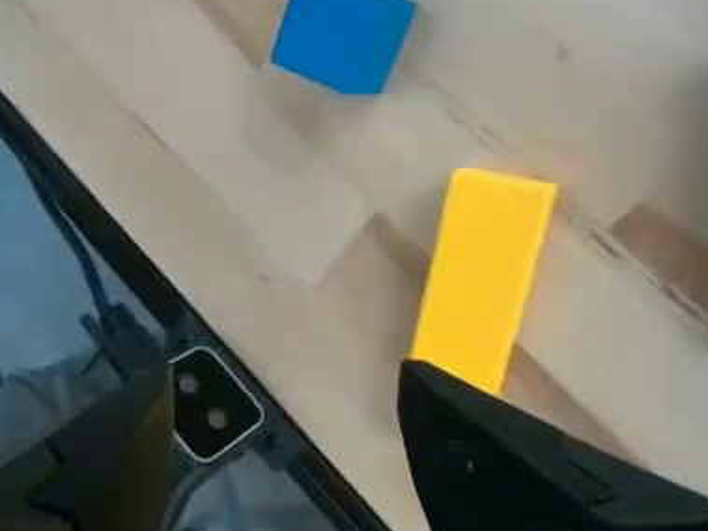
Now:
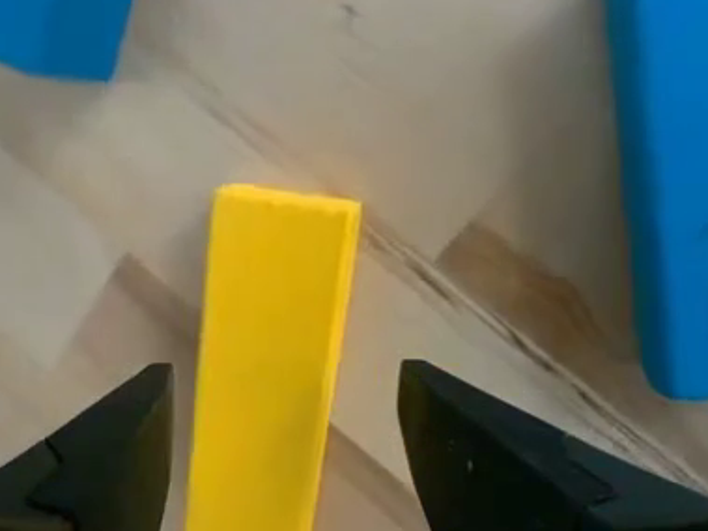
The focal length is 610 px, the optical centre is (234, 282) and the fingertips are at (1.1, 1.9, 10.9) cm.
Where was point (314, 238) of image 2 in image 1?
[520, 208]
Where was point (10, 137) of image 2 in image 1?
[304, 129]
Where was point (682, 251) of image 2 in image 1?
out of view
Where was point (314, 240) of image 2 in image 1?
[520, 210]
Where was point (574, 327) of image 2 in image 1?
out of view
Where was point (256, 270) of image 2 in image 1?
[476, 225]
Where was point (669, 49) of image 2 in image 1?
out of view
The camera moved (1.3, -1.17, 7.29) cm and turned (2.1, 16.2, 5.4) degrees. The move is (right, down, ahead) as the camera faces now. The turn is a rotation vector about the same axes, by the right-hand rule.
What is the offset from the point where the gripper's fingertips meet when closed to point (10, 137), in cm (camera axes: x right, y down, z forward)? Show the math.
Match in image 1: (304, 129)
Lens distortion: small
Corrected for the turn = (304, 129) rotated by (-2.1, -16.2, -5.4) degrees = (117, 153)
Parallax in x = 117 - 10 = 107 px
Pixels from centre = 117 - 234 = -117 px
Depth = (focal length * move right - pixels from centre * move ahead) / parallax = (610 * 1.3 - (-117) * 7.29) / 107 = (793 - (-852.93)) / 107 = 1645.93 / 107 = 15.4 cm
Right of the camera = (x - centre x) * depth / focal length = (10 - 234) * 15.4 / 610 = -5.7 cm
Down from the camera = (y - centre y) * depth / focal length = (137 - 282) * 15.4 / 610 = -3.7 cm
Offset = (right, down, depth) - fingertips = (-5.7, -3.7, 15.4) - (1.1, 1.9, 10.9) = (-6.8, -5.6, 4.5) cm
If I closed now, would that point be between the fingertips? no
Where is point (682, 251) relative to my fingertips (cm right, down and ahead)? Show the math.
Match in image 1: out of view, so can't triangulate
Estimated depth ~ 9.8 cm
Right of the camera = (x - centre x) * depth / focal length = (682 - 234) * 9.8 / 610 = 7.2 cm
Down from the camera = (y - centre y) * depth / focal length = (251 - 282) * 9.8 / 610 = -0.5 cm
Offset = (right, down, depth) - fingertips = (7.2, -0.5, 9.8) - (1.1, 1.9, 10.9) = (6.1, -2.4, -1.1) cm
If I closed now, would that point be between the fingertips? no
